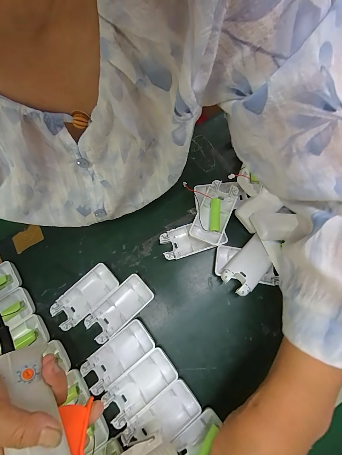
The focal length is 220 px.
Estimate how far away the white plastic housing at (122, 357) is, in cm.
28.6
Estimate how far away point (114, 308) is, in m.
0.296
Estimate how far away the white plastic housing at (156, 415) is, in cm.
26.7
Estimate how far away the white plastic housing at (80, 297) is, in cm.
31.0
